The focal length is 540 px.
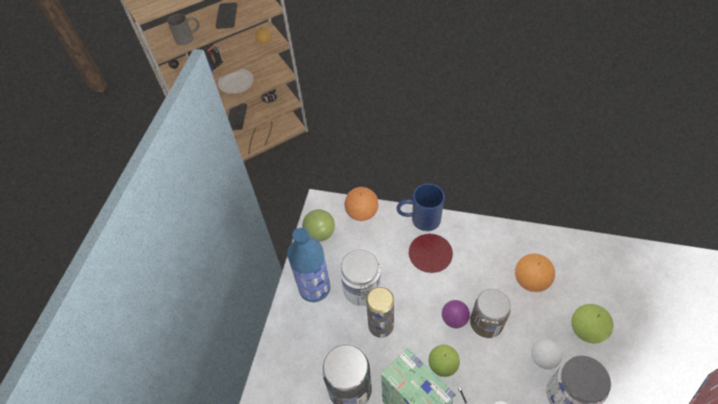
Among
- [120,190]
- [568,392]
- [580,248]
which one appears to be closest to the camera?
[120,190]

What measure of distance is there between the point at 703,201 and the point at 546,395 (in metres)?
1.661

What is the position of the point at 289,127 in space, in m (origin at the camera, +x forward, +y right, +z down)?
(2.562, -0.328, -0.351)

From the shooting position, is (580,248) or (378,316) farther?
(580,248)

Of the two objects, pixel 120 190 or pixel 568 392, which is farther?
pixel 568 392

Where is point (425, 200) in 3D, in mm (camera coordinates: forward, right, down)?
(1248, 154, -3)

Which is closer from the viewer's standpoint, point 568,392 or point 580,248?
point 568,392

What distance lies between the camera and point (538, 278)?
3.559 feet

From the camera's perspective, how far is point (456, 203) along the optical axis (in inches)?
90.12

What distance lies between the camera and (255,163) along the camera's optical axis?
2.462 m

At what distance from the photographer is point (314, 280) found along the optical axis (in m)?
1.067

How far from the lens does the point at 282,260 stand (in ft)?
7.124

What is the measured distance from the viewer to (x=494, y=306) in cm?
102.2

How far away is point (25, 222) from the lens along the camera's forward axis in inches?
92.02

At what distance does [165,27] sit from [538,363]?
1706 millimetres

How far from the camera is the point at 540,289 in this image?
1099mm

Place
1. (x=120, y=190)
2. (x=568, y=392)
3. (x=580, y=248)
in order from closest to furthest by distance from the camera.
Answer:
1. (x=120, y=190)
2. (x=568, y=392)
3. (x=580, y=248)

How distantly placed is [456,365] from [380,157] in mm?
1523

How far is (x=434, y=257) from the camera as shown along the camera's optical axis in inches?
46.92

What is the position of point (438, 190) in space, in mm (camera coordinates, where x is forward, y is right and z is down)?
(1195, 176, -26)

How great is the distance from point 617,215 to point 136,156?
77.01 inches

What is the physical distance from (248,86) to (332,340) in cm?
142.2

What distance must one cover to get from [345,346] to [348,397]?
8.5 cm
